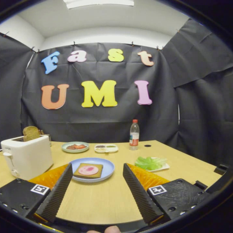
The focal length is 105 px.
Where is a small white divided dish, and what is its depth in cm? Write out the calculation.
Pixel: (106, 148)
Edges: (94, 148), (118, 148)
Apparent span = 118 - 94 = 24 px
Physical span ≈ 16.4 cm
Distance = focal length · physical span / apparent span = 105 · 16.4 / 24 = 71.7 cm
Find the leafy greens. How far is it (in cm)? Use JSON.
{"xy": [150, 162], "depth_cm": 39.4}
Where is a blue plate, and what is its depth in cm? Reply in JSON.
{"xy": [108, 169], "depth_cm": 37.9}
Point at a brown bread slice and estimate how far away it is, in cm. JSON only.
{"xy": [31, 132], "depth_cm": 33.9}
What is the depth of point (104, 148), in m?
0.682
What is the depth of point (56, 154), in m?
0.567
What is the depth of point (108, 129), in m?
1.013
